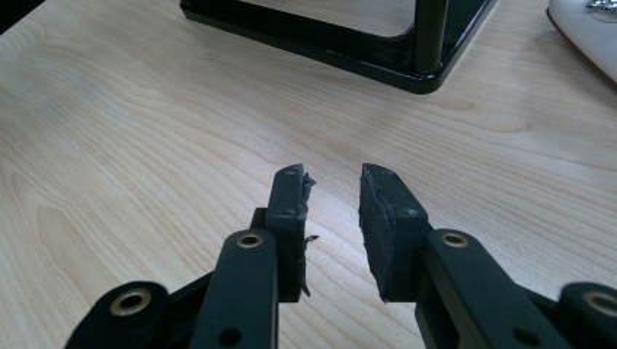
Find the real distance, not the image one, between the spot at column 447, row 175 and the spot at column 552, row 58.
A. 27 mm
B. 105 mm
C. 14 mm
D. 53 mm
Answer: B. 105 mm
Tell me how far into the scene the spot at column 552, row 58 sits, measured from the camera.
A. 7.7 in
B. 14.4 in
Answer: A. 7.7 in
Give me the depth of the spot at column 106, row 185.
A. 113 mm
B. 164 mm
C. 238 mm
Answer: C. 238 mm
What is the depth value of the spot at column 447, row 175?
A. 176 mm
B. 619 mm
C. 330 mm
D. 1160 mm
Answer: A. 176 mm
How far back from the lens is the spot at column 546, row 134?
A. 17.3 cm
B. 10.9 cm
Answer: A. 17.3 cm
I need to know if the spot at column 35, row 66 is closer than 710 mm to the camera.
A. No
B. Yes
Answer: B. Yes
